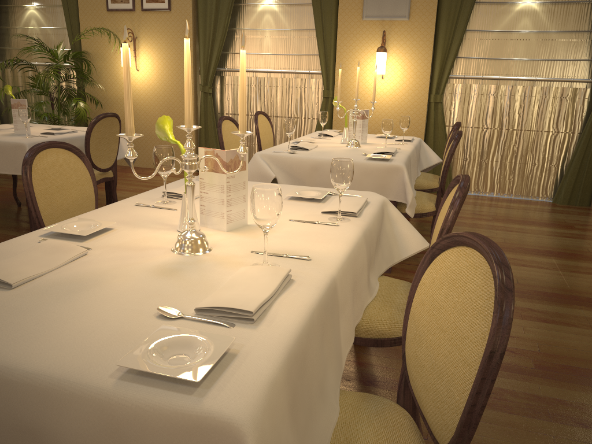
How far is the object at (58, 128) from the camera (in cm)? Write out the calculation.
Opposite edges: (44, 129), (67, 128)
Actual size: about 20.1 cm
Size in pixels = sqrt((67 - 44)^2 + (129 - 128)^2) = 23 px
Focal length: about 510 px
Depth = focal length * actual size / size in pixels = 510 * 20.1 / 23 = 445.7 cm
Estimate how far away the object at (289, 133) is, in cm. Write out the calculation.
Opposite edges: (289, 117), (289, 153)
Actual size: about 25.6 cm
Size in pixels = 153 - 117 = 36 px
Depth = focal length * actual size / size in pixels = 510 * 25.6 / 36 = 362.7 cm
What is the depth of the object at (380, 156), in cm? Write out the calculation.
Opposite edges: (366, 155), (391, 157)
Actual size: about 16.8 cm
Size in pixels = sqrt((391 - 366)^2 + (157 - 155)^2) = 25 px
Depth = focal length * actual size / size in pixels = 510 * 16.8 / 25 = 342.7 cm
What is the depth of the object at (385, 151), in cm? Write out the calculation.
Opposite edges: (374, 150), (396, 151)
Actual size: about 16.3 cm
Size in pixels = sqrt((396 - 374)^2 + (151 - 150)^2) = 22 px
Depth = focal length * actual size / size in pixels = 510 * 16.3 / 22 = 377.9 cm
